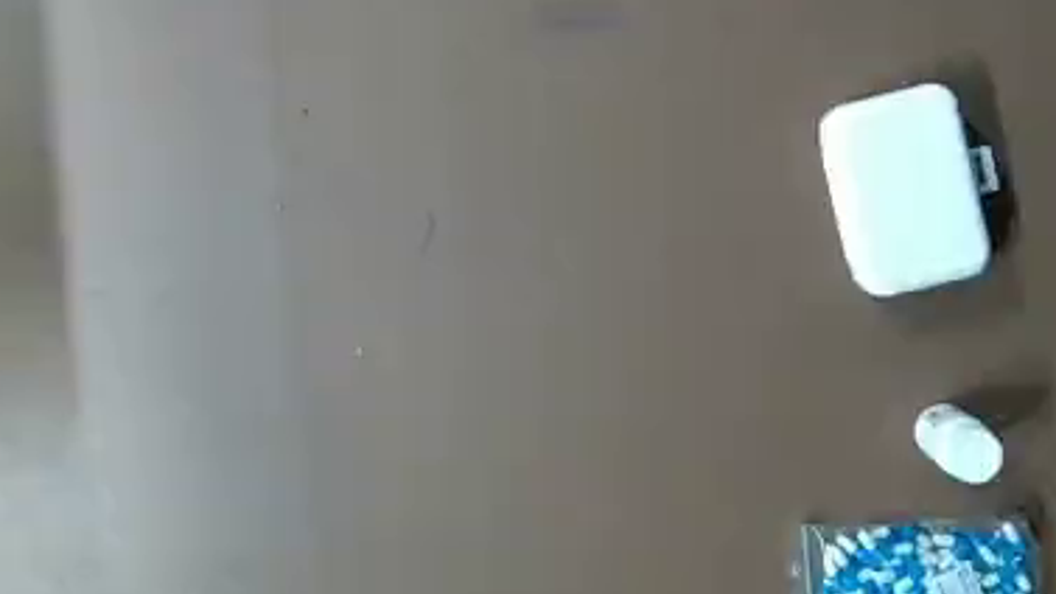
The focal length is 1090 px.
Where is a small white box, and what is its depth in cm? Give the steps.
Location: (903, 191)
Edges: (882, 97), (928, 288)
Span in pixels = √((928 - 882)² + (288 - 97)²) = 196 px
Real span ≈ 10.7 cm
Distance = focal length × real span / span in pixels = 1090 × 10.7 / 196 = 59.5 cm
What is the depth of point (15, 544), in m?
0.641
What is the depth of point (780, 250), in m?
0.626
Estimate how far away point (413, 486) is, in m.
0.636
